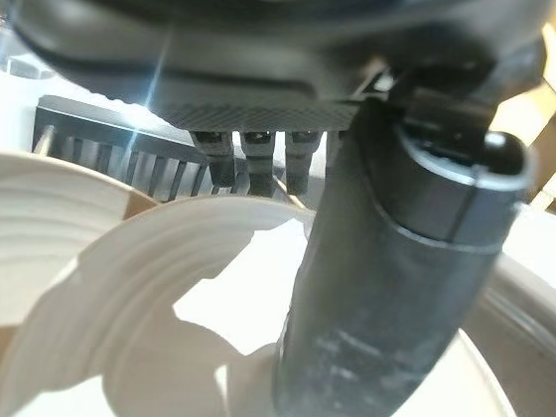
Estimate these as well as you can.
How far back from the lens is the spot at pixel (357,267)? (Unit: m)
0.056 meters
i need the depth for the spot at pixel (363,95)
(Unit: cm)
5.7 centimeters
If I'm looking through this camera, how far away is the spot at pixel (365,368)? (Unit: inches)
2.6 inches
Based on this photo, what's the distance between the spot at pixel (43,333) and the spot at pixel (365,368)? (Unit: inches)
3.6 inches
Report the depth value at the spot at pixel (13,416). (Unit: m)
0.078 meters
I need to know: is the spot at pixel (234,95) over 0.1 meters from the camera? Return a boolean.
False
